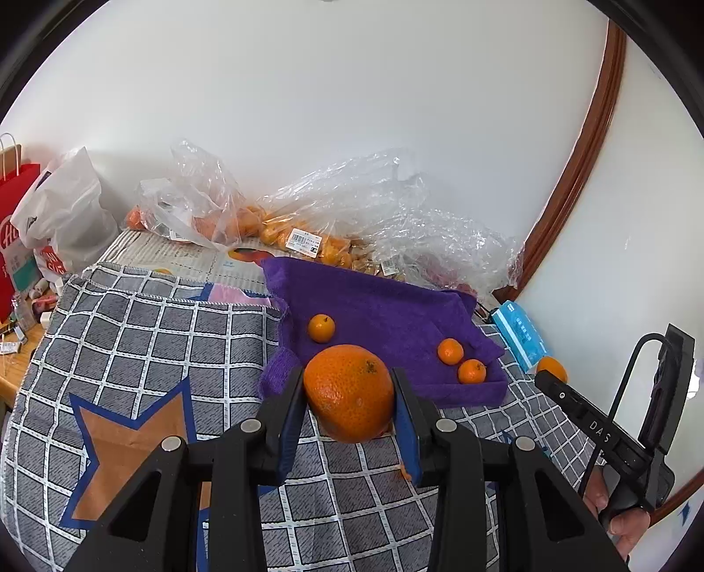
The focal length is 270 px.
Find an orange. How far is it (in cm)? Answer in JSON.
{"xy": [348, 386], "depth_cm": 9.3}
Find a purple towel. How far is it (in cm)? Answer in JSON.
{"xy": [399, 320], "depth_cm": 41.4}
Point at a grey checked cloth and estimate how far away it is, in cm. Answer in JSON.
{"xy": [346, 511], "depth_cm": 17.5}
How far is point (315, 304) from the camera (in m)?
0.361
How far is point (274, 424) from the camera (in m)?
0.076
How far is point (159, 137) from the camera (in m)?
0.337
